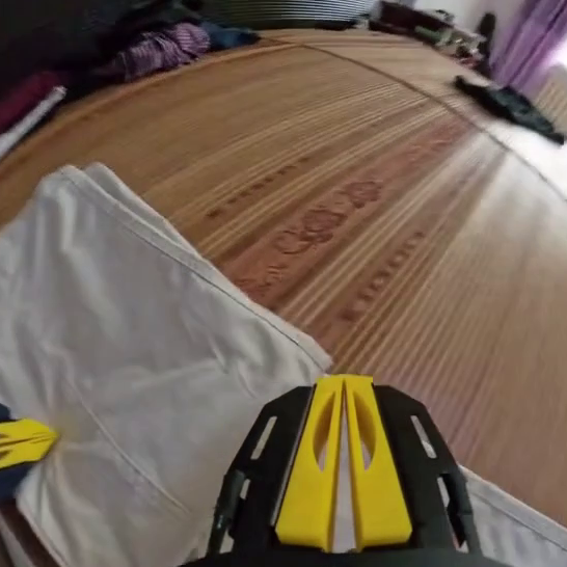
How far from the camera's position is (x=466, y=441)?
0.736 feet

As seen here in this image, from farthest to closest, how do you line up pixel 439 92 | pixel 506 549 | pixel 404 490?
pixel 439 92
pixel 506 549
pixel 404 490

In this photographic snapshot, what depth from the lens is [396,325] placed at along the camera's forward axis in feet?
0.97

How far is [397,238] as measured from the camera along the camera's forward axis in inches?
14.40

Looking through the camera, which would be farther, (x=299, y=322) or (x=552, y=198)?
(x=552, y=198)

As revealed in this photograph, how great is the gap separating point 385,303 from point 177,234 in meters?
0.23

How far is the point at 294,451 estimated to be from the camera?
0.07 metres

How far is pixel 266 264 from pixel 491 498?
1.166 ft

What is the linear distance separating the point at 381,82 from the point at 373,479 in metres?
0.90

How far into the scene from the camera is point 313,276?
0.33 metres

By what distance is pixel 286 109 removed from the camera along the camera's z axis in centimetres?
53.7

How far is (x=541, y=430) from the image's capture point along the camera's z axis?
0.22 metres

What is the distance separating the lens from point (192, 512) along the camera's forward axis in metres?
0.17

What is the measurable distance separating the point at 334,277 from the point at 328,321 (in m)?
0.06

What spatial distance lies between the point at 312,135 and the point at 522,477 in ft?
1.94

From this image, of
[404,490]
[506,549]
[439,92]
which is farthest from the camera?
[439,92]

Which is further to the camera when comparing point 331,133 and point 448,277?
point 331,133

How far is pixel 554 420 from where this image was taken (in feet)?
0.76

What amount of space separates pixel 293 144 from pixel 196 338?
1.201 ft

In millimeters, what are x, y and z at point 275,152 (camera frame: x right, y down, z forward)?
(-18, -208, 453)

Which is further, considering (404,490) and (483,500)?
(483,500)

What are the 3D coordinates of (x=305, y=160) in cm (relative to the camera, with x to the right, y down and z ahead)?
(2.8, -19.2, 44.5)

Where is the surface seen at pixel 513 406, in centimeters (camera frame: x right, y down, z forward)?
(26.2, 13.2, 24.3)
